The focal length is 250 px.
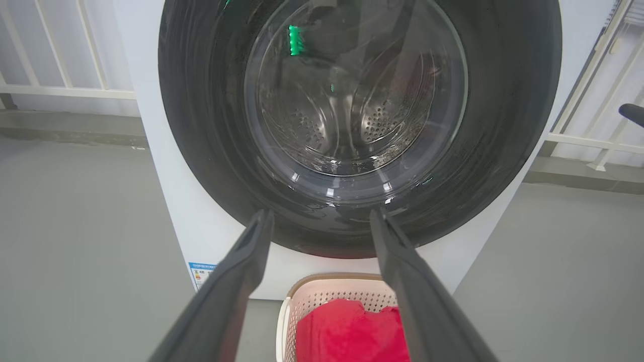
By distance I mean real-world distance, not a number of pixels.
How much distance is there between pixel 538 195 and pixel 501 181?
4.005 feet

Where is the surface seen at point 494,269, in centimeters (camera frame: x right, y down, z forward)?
(55.0, 24.7, 77.0)

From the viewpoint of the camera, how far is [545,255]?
87.2 centimetres

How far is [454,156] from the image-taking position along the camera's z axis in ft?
1.211

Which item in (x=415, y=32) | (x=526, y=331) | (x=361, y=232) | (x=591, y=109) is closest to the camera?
(x=415, y=32)

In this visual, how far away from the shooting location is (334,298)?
52.0 cm

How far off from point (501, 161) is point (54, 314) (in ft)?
2.833

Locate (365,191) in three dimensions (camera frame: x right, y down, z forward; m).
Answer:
(0.073, -0.003, 0.423)

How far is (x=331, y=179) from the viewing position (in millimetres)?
421

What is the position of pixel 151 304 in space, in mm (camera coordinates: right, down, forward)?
(-372, 244, 518)

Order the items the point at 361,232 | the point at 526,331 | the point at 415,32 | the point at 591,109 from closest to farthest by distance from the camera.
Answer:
the point at 415,32
the point at 361,232
the point at 526,331
the point at 591,109

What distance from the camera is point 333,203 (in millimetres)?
427

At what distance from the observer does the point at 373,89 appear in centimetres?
35.5

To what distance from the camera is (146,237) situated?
25.90 inches

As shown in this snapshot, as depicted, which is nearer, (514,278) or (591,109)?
(514,278)

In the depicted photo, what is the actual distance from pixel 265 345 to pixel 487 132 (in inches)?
21.62

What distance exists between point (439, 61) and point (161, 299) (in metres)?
0.689

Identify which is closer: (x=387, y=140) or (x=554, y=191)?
(x=387, y=140)

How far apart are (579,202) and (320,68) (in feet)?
5.398

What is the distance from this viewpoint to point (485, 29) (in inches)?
10.67

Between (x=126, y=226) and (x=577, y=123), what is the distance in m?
1.984

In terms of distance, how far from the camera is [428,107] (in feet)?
1.169
